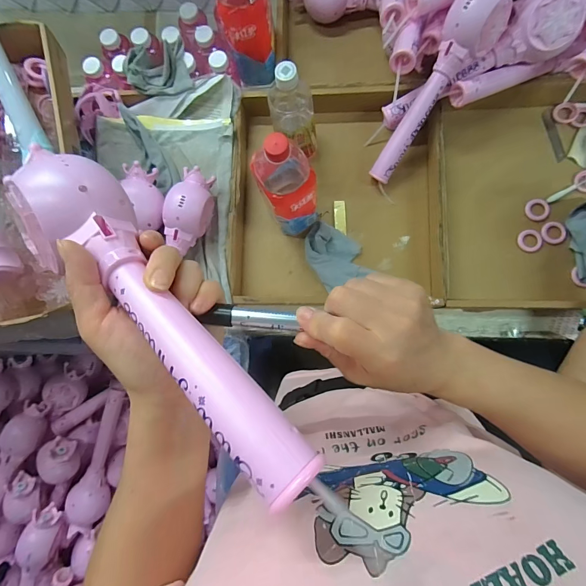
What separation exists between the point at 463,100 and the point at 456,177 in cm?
12.9

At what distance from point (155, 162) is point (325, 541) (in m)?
0.603

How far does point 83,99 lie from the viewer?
1.934ft

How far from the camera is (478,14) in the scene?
0.454 m

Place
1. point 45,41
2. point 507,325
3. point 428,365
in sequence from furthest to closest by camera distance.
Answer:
point 507,325, point 45,41, point 428,365

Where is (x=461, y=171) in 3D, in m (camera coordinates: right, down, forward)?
(0.302, -0.217, 0.608)

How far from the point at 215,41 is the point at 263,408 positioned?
668 millimetres

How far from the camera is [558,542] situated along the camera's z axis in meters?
0.165

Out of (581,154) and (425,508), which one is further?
(581,154)

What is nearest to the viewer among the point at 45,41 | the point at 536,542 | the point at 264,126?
the point at 536,542

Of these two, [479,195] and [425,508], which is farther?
[479,195]

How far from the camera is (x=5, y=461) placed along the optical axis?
0.705 m

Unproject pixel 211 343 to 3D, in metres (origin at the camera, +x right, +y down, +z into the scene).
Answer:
(-0.048, 0.029, 0.199)

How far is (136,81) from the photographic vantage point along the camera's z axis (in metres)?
0.589

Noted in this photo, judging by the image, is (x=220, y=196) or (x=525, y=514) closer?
(x=525, y=514)

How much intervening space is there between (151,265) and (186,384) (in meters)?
0.082

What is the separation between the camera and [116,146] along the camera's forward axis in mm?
583

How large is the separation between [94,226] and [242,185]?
41.3 cm

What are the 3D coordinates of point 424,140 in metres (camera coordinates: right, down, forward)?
(0.233, -0.271, 0.603)

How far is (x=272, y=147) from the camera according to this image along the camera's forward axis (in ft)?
1.319

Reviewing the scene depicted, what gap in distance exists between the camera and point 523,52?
19.63 inches

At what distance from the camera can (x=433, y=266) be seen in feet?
1.903

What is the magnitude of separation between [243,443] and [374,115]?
2.009ft
